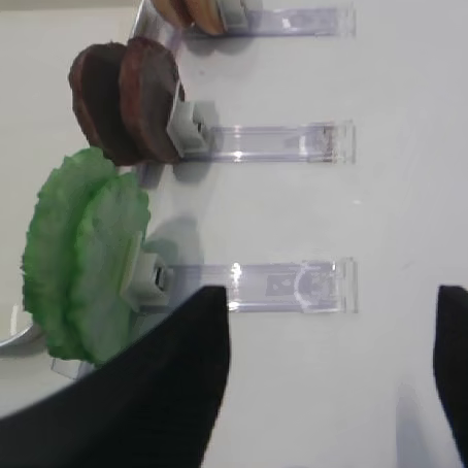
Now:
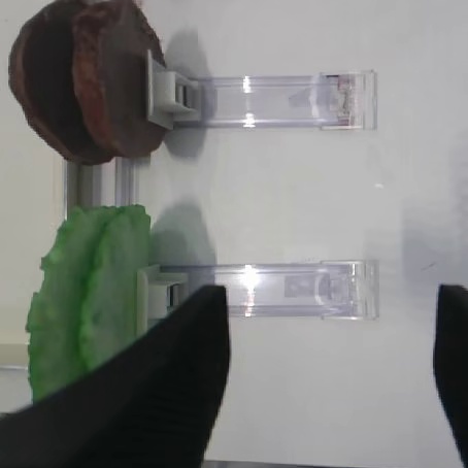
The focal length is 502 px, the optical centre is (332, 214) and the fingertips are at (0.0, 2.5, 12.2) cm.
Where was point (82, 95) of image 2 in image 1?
[124, 81]
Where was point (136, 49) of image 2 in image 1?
[167, 84]
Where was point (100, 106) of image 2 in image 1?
[136, 88]
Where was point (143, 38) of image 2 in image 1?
[173, 80]
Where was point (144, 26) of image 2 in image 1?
[175, 72]
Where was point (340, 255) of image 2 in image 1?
[320, 256]
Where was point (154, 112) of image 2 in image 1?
[171, 129]
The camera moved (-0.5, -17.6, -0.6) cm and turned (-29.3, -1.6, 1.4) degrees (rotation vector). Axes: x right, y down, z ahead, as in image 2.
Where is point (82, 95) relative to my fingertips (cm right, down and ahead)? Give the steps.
Match in image 1: (124, 81)
Lens distortion: small
With the camera's turn undone = (124, 81) rotated by (29.3, 1.6, -1.4) degrees = (65, -260)
Disparity in y = -260 − 95 = -355 px
Pixels from centre = -260 − 214 = -474 px
Depth = (focal length × move down − pixels from centre × move ahead) ÷ disparity = (502 × (-17.6) − (-474) × (-0.6)) ÷ (-355) = (-8835.2 − 284.4) ÷ (-355) = -9119.6 ÷ (-355) = 25.7 cm
Right of the camera = (x − centre x) × depth ÷ focal length = (82 − 332) × 25.7 ÷ 502 = -12.8 cm
Down from the camera = (y − centre y) × depth ÷ focal length = (95 − 214) × 25.7 ÷ 502 = -6.1 cm
Offset = (right, down, depth) − fingertips = (-12.8, -6.1, 25.7) − (0.0, 2.5, 12.2) = (-12.8, -8.6, 13.5) cm
Between the fingers? no
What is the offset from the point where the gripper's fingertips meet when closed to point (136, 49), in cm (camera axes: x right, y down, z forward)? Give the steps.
Match in image 1: (167, 84)
Lens distortion: small
With the camera's turn undone = (167, 84) rotated by (29.3, 1.6, -1.4) degrees = (122, -258)
Disparity in y = -258 − 49 = -307 px
Pixels from centre = -258 − 214 = -472 px
Depth = (focal length × move down − pixels from centre × move ahead) ÷ disparity = (502 × (-17.6) − (-472) × (-0.6)) ÷ (-307) = (-8835.2 − 283.2) ÷ (-307) = -9118.4 ÷ (-307) = 29.7 cm
Right of the camera = (x − centre x) × depth ÷ focal length = (136 − 332) × 29.7 ÷ 502 = -11.6 cm
Down from the camera = (y − centre y) × depth ÷ focal length = (49 − 214) × 29.7 ÷ 502 = -9.8 cm
Offset = (right, down, depth) − fingertips = (-11.6, -9.8, 29.7) − (0.0, 2.5, 12.2) = (-11.6, -12.3, 17.5) cm
Between the fingers? no
